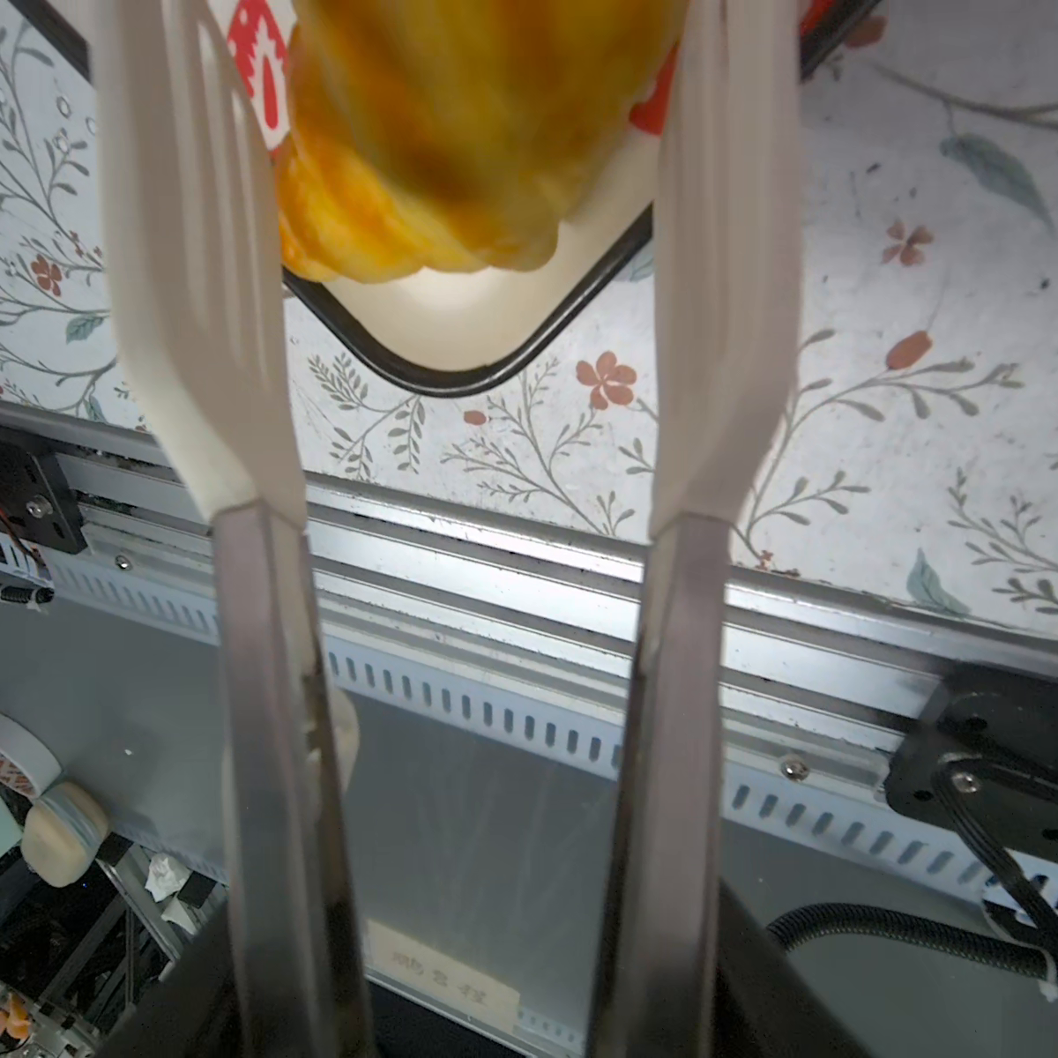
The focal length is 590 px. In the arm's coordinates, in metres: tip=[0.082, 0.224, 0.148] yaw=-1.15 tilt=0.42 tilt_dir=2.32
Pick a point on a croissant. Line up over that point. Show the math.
Croissant: pixel (458, 104)
Going straight down, the gripper lands at: (634, 451)
Gap right in the picture ≈ -0.038 m
Gap up in the picture ≈ 0.091 m
Picture right, in the arm's axes = (cos(yaw), sin(yaw)) = (cos(-1.15), sin(-1.15)) = (0.408, -0.913)
Picture up, in the arm's axes = (-sin(yaw), cos(yaw)) = (0.913, 0.408)
Move = gap right × picture right + gap up × picture up = -0.038 × (0.408, -0.913) + 0.091 × (0.913, 0.408) = (0.068, 0.072) m
New position = tip + move = (0.082, 0.224) + (0.068, 0.072) = (0.150, 0.296) m
Distance to move = √(0.068² + 0.072²) = 0.099 m
Lined up before moving (within 0.02 m)? 0.099 ≥ 0.02, so no
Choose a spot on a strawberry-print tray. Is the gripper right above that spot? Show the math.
Strawberry-print tray: pixel (446, 336)
Going straight down, the gripper lands at: (634, 451)
Gap right in the picture ≈ -0.061 m
Gap up in the picture ≈ 0.034 m
Picture right, in the arm's axes = (cos(yaw), sin(yaw)) = (cos(-1.15), sin(-1.15)) = (0.408, -0.913)
Picture up, in the arm's axes = (-sin(yaw), cos(yaw)) = (0.913, 0.408)
Move = gap right × picture right + gap up × picture up = -0.061 × (0.408, -0.913) + 0.034 × (0.913, 0.408) = (0.006, 0.070) m
New position = tip + move = (0.082, 0.224) + (0.006, 0.070) = (0.088, 0.294) m
Distance to move = √(0.006² + 0.070²) = 0.070 m
Lined up (within 0.02 m)? 0.070 ≥ 0.02, so no
